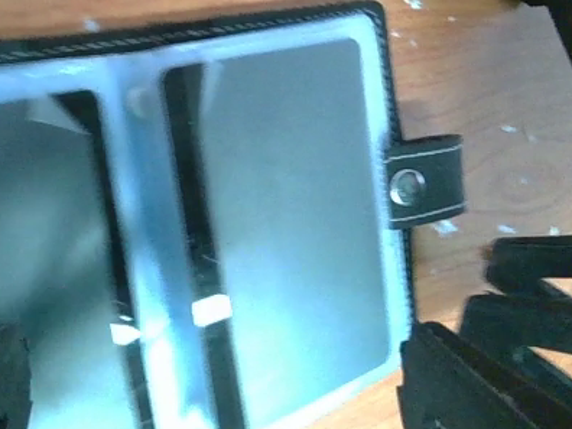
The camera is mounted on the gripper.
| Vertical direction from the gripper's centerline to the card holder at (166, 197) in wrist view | Up. |
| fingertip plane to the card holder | 0.03m. |
